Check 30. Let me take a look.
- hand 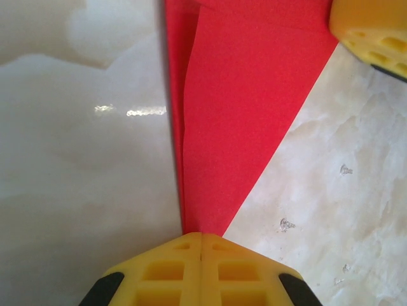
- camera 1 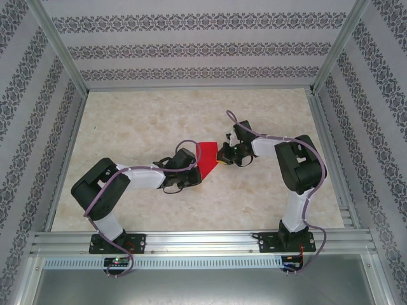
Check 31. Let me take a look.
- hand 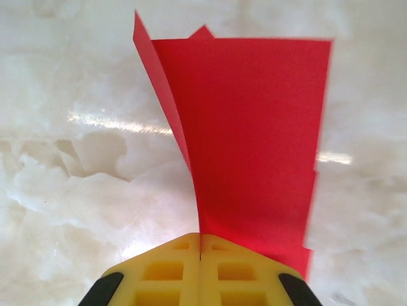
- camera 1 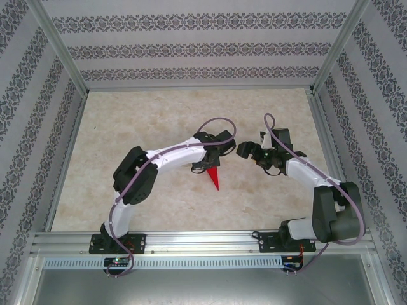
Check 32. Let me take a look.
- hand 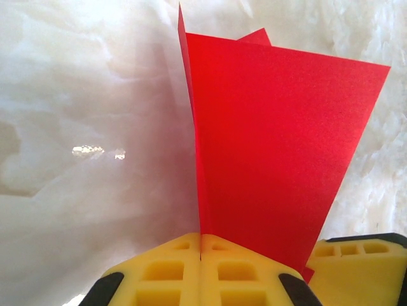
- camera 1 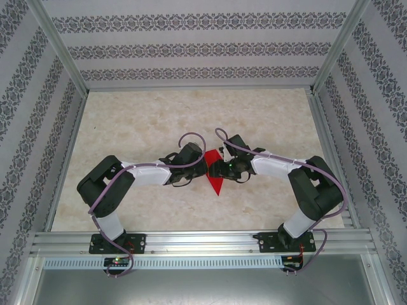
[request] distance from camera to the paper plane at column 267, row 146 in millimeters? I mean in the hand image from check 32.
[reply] 89mm
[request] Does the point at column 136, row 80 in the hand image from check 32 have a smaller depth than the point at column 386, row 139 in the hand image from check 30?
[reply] yep
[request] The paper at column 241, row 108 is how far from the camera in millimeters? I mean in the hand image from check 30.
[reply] 93mm
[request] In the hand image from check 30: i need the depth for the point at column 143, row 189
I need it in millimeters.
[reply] 80mm
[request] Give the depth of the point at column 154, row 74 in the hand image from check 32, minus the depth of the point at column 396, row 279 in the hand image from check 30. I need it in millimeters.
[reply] -113mm
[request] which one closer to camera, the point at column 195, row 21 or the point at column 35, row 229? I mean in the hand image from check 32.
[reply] the point at column 35, row 229
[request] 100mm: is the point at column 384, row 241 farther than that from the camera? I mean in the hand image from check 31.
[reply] yep
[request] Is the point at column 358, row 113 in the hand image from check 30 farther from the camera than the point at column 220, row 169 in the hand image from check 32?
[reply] yep
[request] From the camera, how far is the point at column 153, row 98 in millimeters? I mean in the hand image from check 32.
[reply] 108mm
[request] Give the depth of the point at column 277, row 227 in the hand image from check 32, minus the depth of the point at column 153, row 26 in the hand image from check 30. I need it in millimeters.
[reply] 26mm
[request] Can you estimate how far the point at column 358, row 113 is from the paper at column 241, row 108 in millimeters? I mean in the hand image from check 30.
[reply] 90mm
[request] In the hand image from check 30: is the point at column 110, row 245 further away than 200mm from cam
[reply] nope
